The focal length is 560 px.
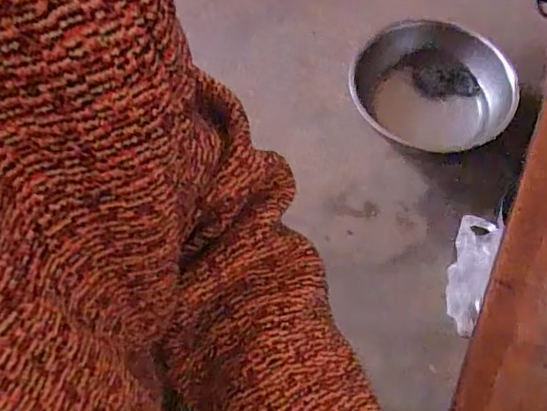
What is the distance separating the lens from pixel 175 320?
305mm

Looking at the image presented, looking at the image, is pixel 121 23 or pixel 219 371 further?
pixel 219 371

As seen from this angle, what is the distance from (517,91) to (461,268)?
1.271 ft

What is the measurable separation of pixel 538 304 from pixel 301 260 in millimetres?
154

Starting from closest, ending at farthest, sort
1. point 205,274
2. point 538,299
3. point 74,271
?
point 74,271 → point 205,274 → point 538,299

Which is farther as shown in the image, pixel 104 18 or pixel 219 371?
pixel 219 371

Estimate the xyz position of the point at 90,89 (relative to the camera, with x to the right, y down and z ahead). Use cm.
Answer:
(-5.6, -3.7, 19.3)

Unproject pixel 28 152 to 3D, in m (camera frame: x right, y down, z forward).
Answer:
(-0.076, -0.017, 0.201)

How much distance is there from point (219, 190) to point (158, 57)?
0.339 feet

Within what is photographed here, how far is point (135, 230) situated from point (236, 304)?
0.088m

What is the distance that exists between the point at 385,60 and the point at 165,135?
3.433 ft

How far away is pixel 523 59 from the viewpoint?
145.5 centimetres

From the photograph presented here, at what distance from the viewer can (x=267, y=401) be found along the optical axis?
0.284 metres

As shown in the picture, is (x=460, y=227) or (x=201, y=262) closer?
(x=201, y=262)

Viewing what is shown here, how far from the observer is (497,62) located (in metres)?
1.054

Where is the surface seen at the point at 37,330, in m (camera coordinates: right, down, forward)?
(-0.075, 0.041, 0.208)

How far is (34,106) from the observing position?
0.192 m

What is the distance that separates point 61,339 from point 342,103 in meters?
1.019

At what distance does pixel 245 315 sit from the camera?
1.007 ft

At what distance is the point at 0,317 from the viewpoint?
189 mm

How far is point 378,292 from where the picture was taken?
975 mm

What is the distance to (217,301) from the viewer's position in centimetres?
30.7

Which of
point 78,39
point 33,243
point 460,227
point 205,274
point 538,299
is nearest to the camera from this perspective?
point 78,39
